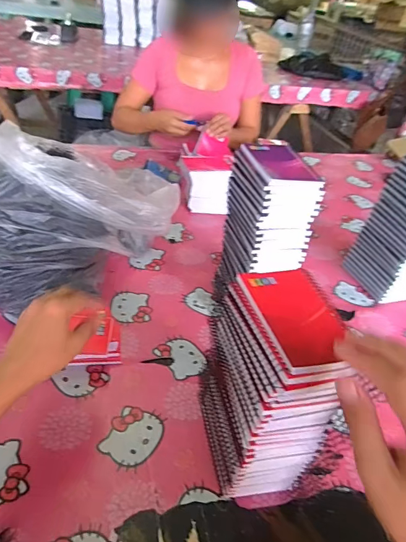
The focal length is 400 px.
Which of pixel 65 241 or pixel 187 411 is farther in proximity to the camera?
pixel 65 241

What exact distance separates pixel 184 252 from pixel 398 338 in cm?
46.0

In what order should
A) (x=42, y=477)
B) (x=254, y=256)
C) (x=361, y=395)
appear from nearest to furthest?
(x=361, y=395) < (x=42, y=477) < (x=254, y=256)

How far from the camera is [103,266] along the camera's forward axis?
2.596 feet

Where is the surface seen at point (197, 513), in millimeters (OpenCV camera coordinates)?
(-7, 290, 469)

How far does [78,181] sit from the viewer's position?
2.083ft

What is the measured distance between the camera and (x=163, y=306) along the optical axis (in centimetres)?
73.5

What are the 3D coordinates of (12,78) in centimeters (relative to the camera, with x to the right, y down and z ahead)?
(-93.7, -94.3, 194.0)

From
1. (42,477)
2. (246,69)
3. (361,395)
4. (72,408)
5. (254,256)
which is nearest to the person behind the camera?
(361,395)

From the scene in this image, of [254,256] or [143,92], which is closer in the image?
[254,256]

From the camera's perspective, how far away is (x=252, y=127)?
56.52 inches

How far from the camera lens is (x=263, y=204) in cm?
56.6

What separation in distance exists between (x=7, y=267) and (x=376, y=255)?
0.697 meters

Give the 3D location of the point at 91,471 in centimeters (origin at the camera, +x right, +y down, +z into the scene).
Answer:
(-13.9, 25.1, 48.4)

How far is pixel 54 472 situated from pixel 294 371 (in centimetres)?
33.3

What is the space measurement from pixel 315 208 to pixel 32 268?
451 mm

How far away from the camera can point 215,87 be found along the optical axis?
1295 millimetres

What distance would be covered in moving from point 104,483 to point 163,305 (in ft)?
1.082

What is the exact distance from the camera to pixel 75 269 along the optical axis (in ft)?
2.274

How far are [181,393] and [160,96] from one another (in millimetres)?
1065

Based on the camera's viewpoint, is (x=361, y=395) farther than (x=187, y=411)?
No

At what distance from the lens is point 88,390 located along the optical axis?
1.886ft

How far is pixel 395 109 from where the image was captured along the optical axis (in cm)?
237.6
